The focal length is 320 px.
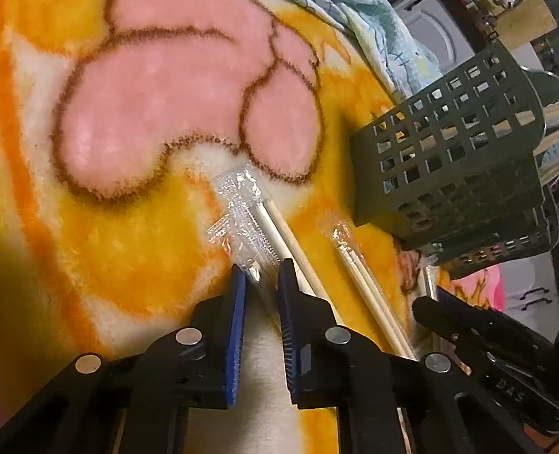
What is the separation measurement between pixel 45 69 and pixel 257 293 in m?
0.11

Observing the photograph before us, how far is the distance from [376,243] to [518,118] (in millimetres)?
109

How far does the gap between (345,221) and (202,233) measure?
87mm

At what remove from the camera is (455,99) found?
0.15 meters

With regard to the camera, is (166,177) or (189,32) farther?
(189,32)

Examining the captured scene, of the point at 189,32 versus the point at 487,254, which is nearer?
the point at 189,32

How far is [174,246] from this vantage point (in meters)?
0.10

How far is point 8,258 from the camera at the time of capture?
2.57 inches

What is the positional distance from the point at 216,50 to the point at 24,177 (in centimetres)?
11.0

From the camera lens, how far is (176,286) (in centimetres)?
10.0

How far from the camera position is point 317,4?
23.6 cm

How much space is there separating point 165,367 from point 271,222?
0.08 meters

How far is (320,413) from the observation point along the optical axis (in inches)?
4.97

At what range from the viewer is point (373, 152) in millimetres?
190

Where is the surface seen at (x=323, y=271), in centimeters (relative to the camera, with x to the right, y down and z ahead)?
(2.1, 2.1, 15.0)

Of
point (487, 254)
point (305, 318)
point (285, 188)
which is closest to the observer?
point (305, 318)

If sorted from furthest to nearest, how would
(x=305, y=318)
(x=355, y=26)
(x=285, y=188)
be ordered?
(x=355, y=26)
(x=285, y=188)
(x=305, y=318)

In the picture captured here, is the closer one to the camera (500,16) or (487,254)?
(487,254)

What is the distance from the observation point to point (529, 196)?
14.7 centimetres

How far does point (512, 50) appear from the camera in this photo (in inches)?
49.22

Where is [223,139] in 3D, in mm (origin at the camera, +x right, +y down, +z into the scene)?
(-23, -36, 129)

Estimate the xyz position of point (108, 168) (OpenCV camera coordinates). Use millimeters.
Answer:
(-55, -18, 92)

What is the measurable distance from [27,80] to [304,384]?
12.2cm
